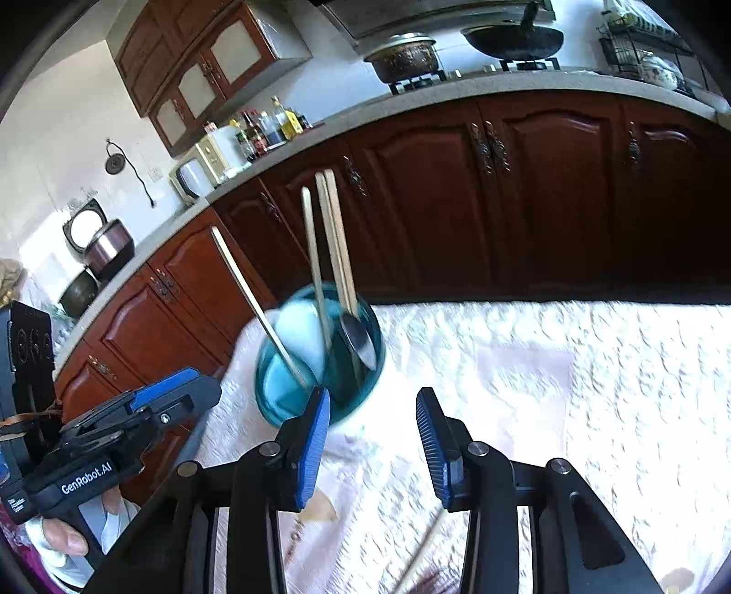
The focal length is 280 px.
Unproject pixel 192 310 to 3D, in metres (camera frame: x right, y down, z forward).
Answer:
(-0.786, -0.065, 1.085)

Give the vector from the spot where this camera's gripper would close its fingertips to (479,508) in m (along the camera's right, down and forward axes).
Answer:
(0.026, 0.009, -0.074)

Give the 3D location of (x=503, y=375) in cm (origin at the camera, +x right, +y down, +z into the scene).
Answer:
(13.0, 4.8, 24.7)

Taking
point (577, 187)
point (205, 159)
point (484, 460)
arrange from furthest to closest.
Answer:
point (205, 159) > point (577, 187) > point (484, 460)

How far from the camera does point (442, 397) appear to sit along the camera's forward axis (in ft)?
0.898

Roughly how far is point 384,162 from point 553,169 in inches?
18.90

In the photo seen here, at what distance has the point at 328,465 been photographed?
0.277 meters

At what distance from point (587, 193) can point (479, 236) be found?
14.79 inches

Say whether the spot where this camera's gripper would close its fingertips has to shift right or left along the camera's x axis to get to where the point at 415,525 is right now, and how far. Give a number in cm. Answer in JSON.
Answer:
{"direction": "right", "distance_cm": 4.0}

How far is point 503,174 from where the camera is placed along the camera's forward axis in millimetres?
617

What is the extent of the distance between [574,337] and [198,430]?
144.1 centimetres

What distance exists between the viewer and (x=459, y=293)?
1.012 metres

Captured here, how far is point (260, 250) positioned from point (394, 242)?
2.200 ft

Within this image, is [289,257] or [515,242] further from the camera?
[289,257]

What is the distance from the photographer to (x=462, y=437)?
8.7 cm

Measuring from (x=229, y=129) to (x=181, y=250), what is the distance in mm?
691

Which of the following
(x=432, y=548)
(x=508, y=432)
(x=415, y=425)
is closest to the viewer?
(x=432, y=548)

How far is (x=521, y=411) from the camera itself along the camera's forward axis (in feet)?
0.743

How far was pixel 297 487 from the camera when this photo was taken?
0.230 feet

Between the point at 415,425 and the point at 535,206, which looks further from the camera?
the point at 535,206

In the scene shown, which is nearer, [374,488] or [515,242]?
[374,488]

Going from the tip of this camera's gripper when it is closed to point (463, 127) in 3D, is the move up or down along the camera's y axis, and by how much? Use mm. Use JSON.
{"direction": "up", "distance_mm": 542}

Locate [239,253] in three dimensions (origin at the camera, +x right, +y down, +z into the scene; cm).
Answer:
(-64.4, -35.8, 127.5)

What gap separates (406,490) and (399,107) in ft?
2.601

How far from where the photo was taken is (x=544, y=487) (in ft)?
0.202

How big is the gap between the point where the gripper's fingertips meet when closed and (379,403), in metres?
0.076

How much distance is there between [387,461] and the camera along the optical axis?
0.257 m
